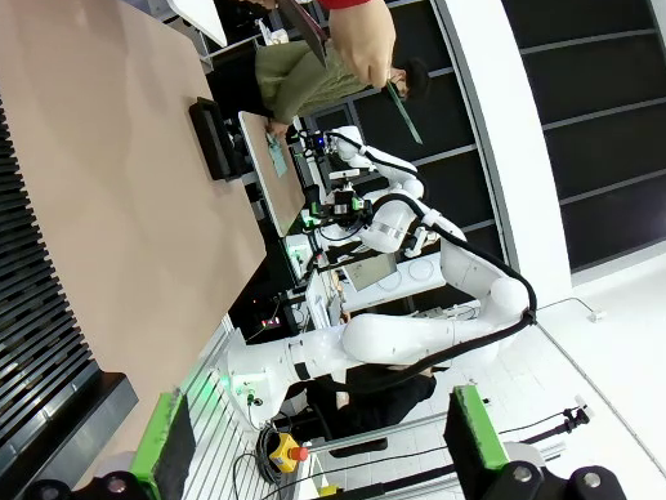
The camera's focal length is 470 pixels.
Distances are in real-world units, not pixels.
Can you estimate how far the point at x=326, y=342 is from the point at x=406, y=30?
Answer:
Approximately 170.3 inches
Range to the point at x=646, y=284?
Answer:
Approximately 171.6 inches
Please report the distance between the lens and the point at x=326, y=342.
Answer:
Approximately 41.1 inches
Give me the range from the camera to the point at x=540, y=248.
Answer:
Approximately 189.7 inches
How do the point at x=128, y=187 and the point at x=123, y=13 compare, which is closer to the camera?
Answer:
The point at x=128, y=187
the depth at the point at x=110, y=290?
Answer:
Approximately 18.0 inches
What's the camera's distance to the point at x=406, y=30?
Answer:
Approximately 176.5 inches
